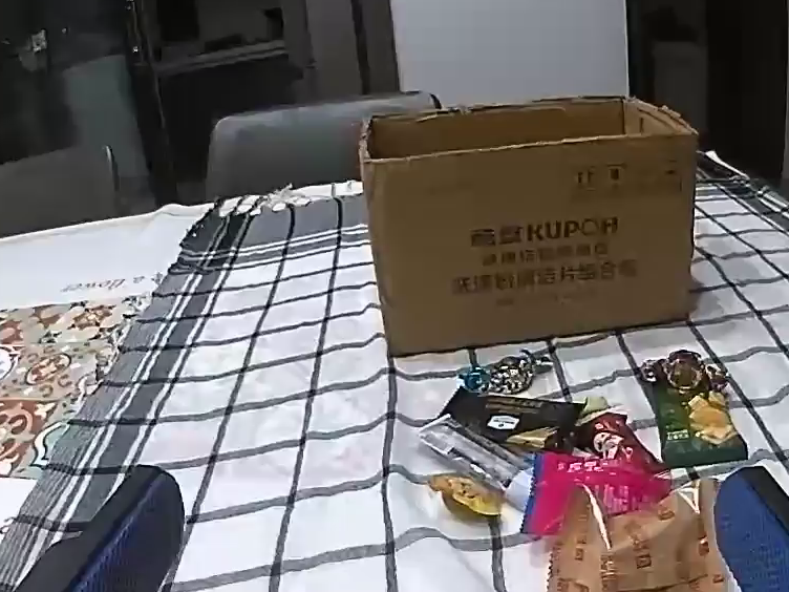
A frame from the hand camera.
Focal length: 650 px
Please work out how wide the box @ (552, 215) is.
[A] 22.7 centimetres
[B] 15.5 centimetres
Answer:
[A]
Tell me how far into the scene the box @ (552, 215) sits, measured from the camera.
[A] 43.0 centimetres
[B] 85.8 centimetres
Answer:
[A]
